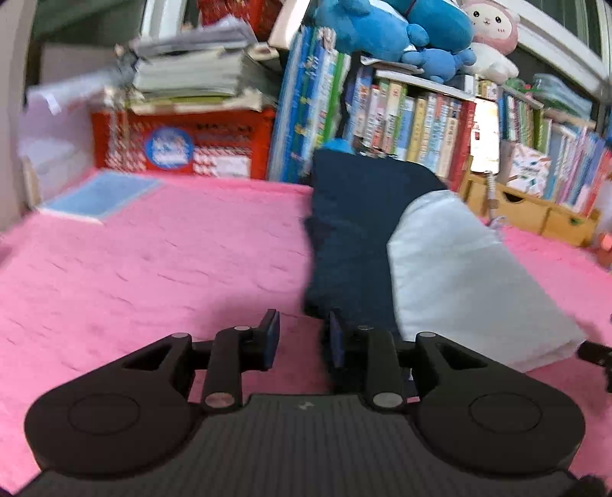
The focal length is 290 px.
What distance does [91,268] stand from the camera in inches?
8.40

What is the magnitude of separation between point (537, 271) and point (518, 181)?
0.22m

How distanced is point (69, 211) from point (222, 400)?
404 mm

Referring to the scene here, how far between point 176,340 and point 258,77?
0.43 m

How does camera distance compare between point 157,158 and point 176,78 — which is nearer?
point 176,78

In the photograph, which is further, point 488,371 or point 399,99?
point 399,99

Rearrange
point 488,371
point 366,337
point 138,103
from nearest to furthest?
point 488,371, point 366,337, point 138,103

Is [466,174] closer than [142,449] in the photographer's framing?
No

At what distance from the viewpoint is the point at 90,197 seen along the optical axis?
1.140 ft

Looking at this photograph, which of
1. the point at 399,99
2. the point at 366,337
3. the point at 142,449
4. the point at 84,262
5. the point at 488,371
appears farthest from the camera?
the point at 399,99

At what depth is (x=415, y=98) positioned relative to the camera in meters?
0.45

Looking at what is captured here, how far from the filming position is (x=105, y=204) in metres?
0.33

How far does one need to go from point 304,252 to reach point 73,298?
22.3 centimetres

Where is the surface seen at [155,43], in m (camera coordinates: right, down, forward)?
(-0.248, -0.342, 0.335)

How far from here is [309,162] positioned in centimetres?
45.8

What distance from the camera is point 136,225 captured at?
297 mm

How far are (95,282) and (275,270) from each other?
16.5 centimetres

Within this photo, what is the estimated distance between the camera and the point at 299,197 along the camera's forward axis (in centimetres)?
43.2

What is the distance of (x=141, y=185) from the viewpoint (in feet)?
1.33

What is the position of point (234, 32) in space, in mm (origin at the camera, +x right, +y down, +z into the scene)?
(-105, -322, 327)

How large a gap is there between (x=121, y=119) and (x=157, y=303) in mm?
384

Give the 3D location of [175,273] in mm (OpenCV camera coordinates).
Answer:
(-112, 21, 232)

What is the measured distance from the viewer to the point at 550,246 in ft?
1.42
